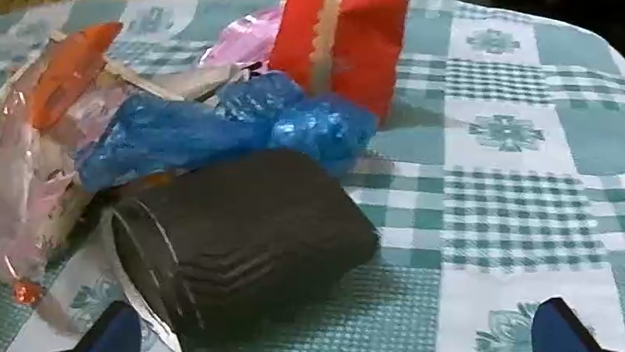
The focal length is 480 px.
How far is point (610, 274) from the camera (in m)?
0.183
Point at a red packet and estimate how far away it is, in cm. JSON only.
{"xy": [342, 42], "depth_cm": 24.1}
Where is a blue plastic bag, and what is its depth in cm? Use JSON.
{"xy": [223, 126], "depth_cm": 19.4}
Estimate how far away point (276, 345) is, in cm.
16.1
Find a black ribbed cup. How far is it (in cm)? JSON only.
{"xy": [246, 251], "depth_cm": 13.9}
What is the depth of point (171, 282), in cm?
12.7
